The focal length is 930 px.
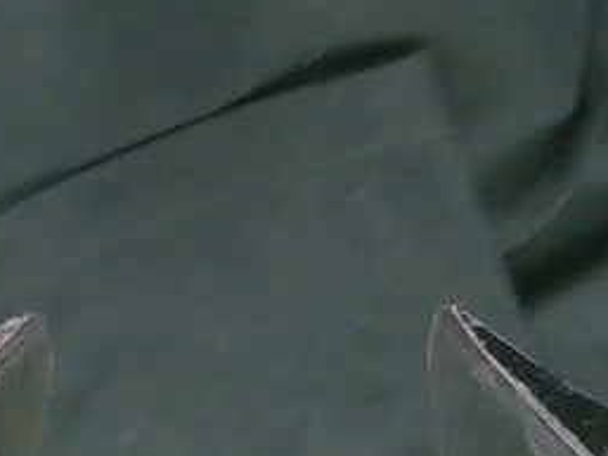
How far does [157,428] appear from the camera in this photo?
25.1 centimetres

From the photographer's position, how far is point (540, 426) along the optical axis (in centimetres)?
9.7

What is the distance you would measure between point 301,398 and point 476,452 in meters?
0.135

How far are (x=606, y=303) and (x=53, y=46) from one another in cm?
16.0

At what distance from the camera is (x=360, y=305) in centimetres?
24.5

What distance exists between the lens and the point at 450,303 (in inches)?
9.68

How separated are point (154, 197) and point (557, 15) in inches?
4.07

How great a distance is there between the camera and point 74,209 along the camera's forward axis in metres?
0.226

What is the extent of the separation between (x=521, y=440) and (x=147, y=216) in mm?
145

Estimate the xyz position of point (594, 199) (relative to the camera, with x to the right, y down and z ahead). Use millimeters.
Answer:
(74, -7, 241)

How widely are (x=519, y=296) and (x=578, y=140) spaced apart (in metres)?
0.046

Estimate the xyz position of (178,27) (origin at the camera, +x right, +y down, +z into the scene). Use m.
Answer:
(-0.029, -0.046, 0.209)

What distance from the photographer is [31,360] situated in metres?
0.138

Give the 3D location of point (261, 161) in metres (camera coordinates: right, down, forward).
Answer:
(-0.011, -0.016, 0.226)

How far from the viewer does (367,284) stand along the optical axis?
0.242 meters

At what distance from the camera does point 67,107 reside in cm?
21.8

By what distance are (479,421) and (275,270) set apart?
0.124 meters

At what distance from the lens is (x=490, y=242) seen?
9.36 inches
